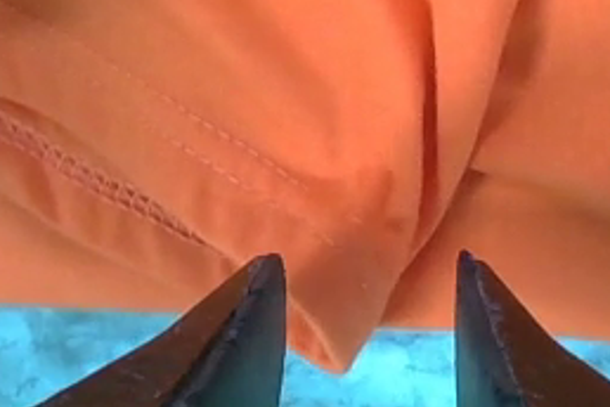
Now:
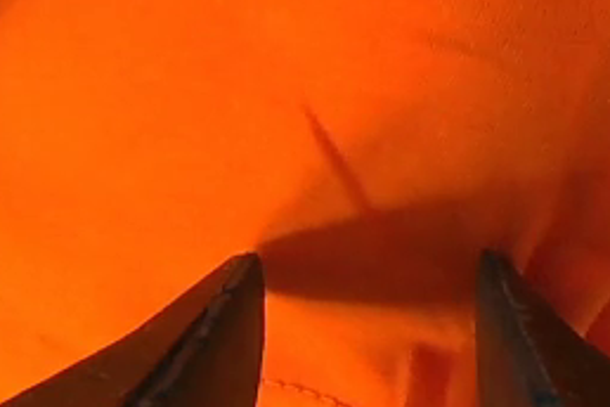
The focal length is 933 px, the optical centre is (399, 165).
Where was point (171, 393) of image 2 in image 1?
on the gripper
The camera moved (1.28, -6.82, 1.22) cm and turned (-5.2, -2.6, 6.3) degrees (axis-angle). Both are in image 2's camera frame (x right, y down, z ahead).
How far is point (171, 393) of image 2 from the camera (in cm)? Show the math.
Match in image 1: it moves with the camera, so can't triangulate
Estimated depth: about 9.3 cm
